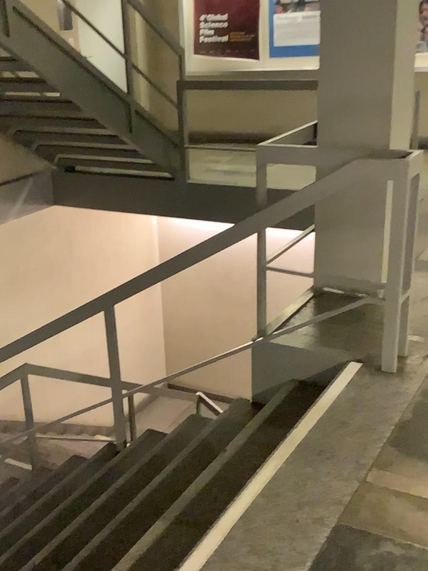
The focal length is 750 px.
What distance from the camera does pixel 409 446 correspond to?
2.69 m

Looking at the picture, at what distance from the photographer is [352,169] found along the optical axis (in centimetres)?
313

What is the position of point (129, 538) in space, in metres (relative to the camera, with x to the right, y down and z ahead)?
(-0.30, 0.90, 2.64)

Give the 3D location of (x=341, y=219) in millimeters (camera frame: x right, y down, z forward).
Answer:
(678, -350, 4046)

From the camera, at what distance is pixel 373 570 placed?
209 cm

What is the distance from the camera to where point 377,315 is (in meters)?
3.33

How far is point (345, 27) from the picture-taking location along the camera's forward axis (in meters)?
3.61

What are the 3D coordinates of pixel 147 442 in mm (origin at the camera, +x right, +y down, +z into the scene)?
(-337, 793, 3765)

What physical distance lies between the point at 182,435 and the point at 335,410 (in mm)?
895

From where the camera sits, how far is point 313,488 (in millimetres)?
2467

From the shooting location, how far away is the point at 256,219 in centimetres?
343

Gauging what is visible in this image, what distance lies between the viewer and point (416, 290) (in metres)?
4.27

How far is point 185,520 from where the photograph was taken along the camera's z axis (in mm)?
2576
